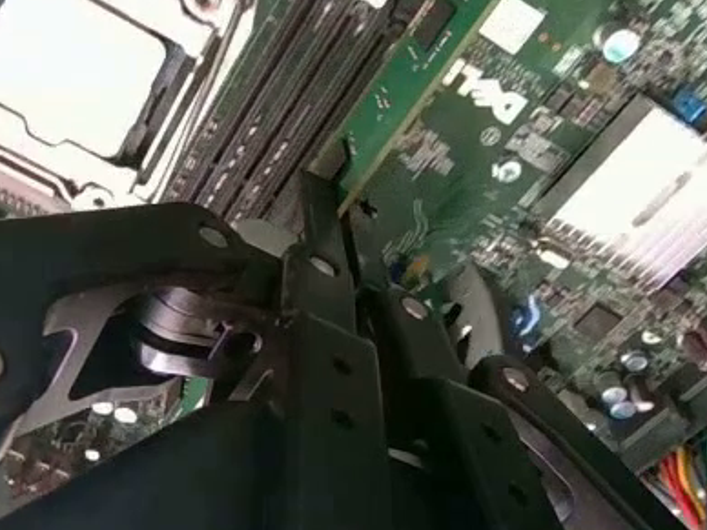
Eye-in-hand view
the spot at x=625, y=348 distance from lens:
0.255 m
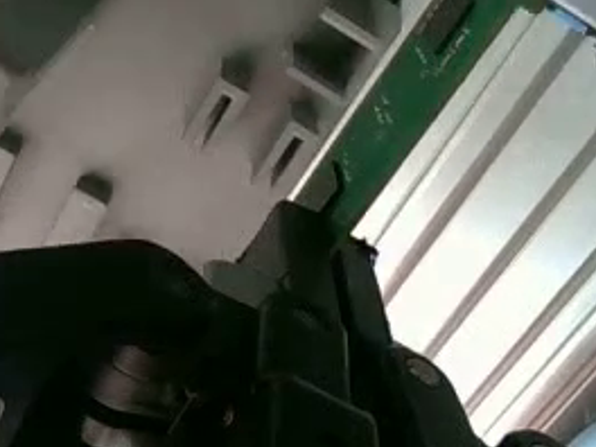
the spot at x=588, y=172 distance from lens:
0.433 m
